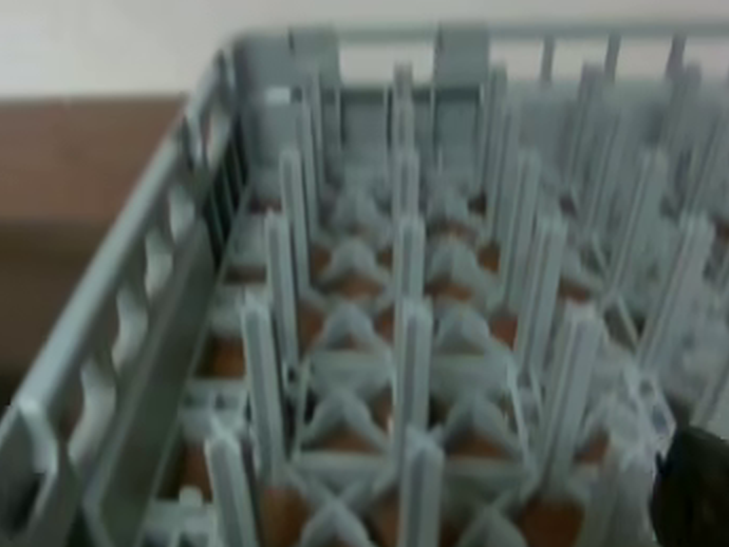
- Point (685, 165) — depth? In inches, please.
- About 17.4in.
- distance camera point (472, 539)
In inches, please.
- I'd estimate 9.6in.
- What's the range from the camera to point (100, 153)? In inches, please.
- Roughly 19.9in.
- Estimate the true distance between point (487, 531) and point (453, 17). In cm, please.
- Around 42.7cm.
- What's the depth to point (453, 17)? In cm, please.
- The depth is 55.4cm.
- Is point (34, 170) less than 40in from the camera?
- Yes.
